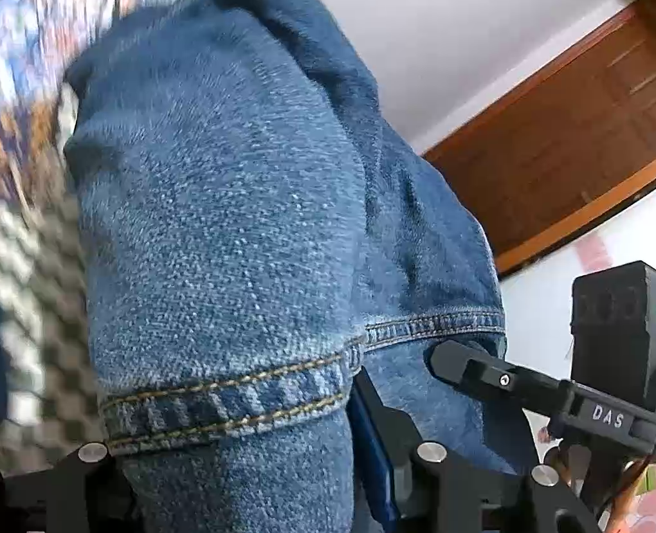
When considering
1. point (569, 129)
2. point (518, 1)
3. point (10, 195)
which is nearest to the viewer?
point (10, 195)

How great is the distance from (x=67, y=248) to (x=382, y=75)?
1.782 m

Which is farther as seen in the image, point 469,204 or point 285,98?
point 469,204

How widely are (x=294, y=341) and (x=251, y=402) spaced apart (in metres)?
0.015

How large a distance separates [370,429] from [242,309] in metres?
0.046

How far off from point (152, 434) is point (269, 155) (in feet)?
0.218

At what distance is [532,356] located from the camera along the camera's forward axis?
1152 millimetres

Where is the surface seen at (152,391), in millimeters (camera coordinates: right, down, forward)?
(-33, 24, 67)

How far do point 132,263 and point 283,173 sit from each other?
4.0cm

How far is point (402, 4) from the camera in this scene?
4.389 ft

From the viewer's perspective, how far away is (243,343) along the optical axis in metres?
0.072

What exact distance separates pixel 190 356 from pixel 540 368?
1.308m

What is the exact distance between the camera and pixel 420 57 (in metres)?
1.648

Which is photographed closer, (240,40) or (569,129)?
(240,40)

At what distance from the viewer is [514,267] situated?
1228mm

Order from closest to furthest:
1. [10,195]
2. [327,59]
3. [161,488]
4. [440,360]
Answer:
[161,488]
[327,59]
[440,360]
[10,195]

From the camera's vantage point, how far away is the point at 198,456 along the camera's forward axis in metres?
0.065

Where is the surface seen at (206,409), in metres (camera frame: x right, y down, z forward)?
(-0.021, 0.026, 0.066)

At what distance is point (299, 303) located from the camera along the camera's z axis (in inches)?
3.17

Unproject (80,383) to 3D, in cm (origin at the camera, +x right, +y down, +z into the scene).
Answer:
(-13.9, 6.7, 18.7)

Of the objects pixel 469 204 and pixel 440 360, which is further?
pixel 469 204

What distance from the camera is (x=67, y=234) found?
0.225 meters

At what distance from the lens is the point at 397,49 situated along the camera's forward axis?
1.569 meters
